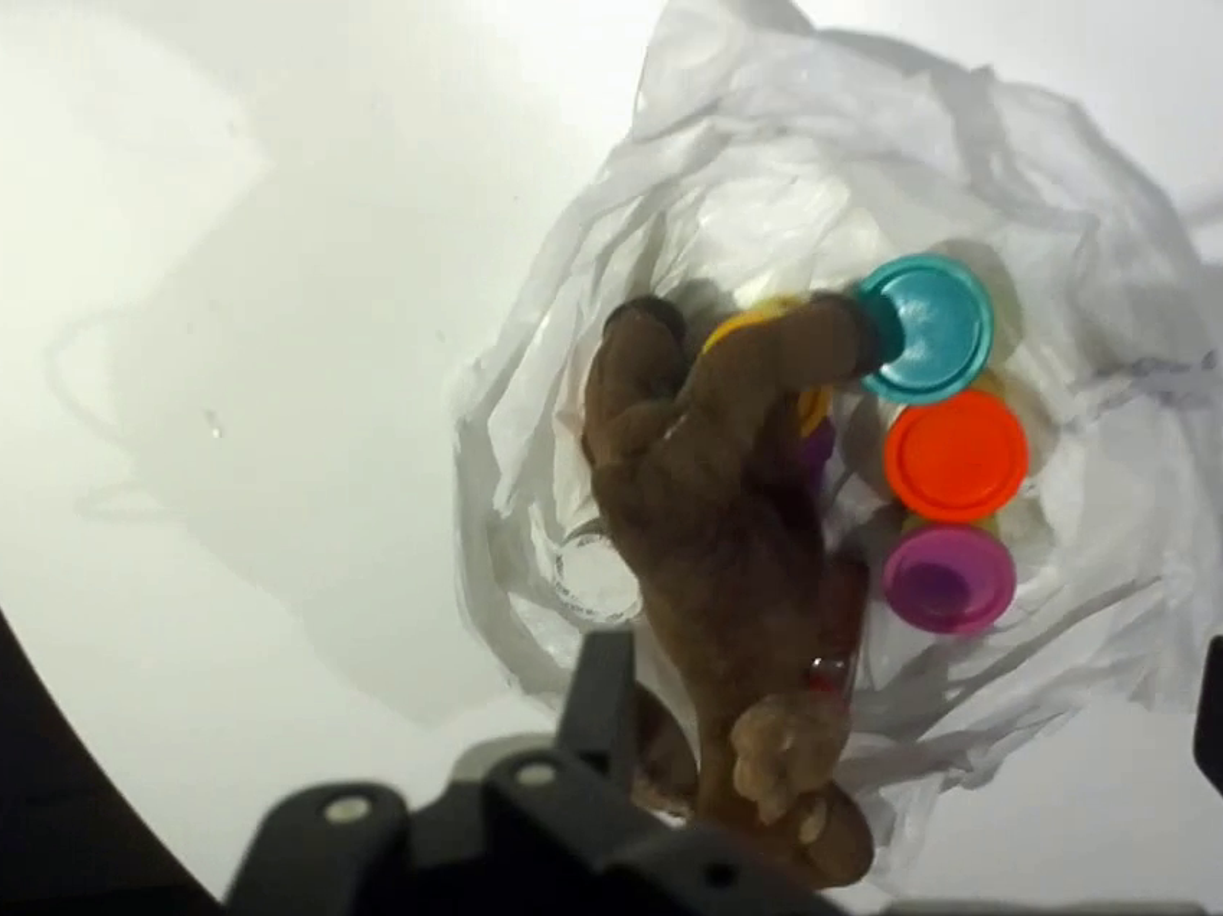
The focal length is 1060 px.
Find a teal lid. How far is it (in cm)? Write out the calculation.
Position in the image: (925, 300)
Edge pixels: (922, 253), (931, 401)
Size in pixels = √((931 - 922)² + (401 - 253)²) = 148 px
Physical size ≈ 5.1 cm
Depth = focal length × physical size / size in pixels = 1060 × 5.1 / 148 = 36.5 cm
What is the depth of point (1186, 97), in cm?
36.7
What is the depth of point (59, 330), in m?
0.515
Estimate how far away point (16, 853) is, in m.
1.965
